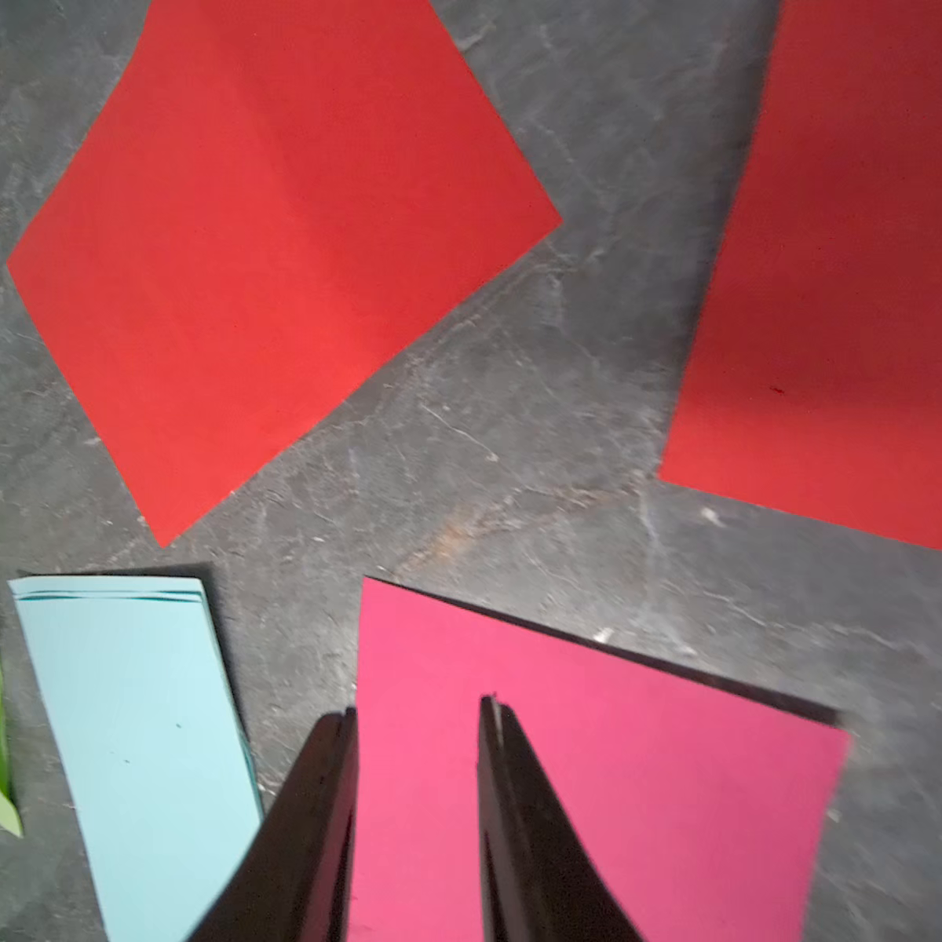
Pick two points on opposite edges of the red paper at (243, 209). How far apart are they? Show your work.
Real size ≈ 15.0 cm
Opposite edges: (128, 66), (374, 370)
Size in pixels = √((374 − 128)² + (370 − 66)²) = 391 px
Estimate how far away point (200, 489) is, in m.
0.227
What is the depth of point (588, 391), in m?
0.157
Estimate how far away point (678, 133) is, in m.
0.136
